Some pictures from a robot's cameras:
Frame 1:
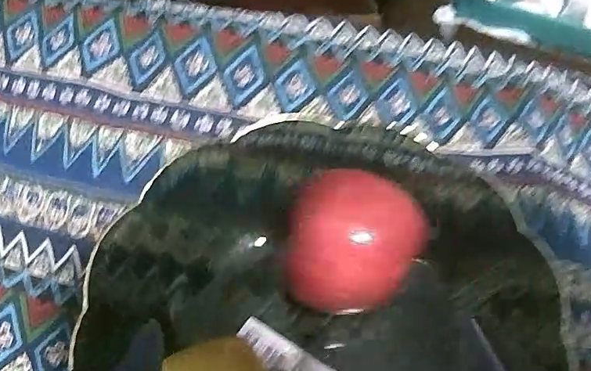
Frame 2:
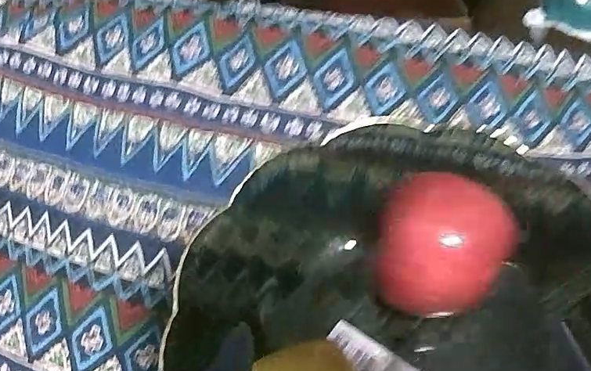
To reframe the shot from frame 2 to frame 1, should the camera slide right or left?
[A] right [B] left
[A]
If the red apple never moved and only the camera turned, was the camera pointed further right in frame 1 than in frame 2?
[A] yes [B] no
[A]
